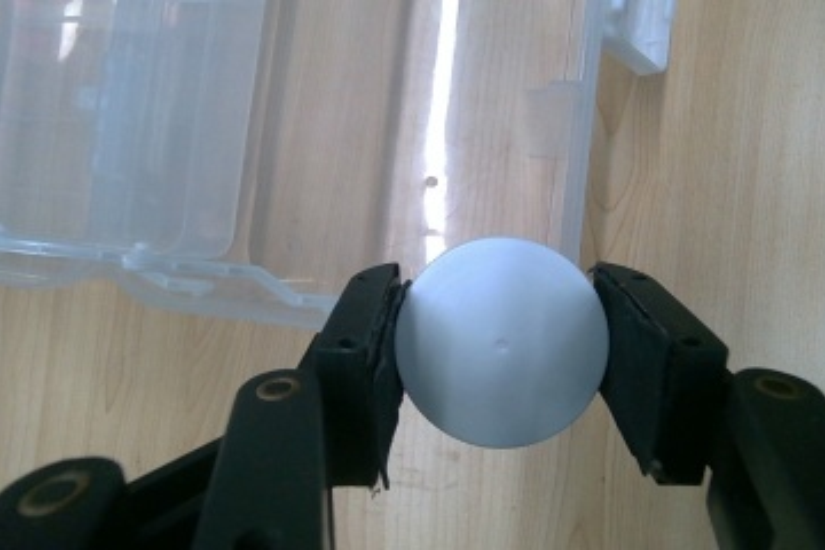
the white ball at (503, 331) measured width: 1.5 inches
